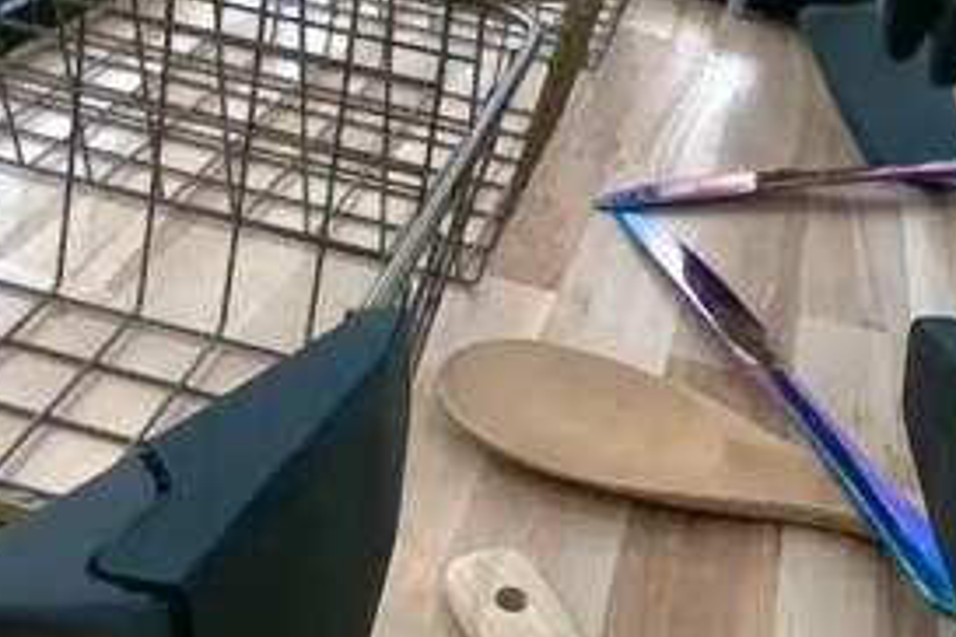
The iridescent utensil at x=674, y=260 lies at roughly 45.2cm from the camera.
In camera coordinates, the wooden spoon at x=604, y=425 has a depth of 35.7cm.
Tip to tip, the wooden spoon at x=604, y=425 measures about 13.5cm.
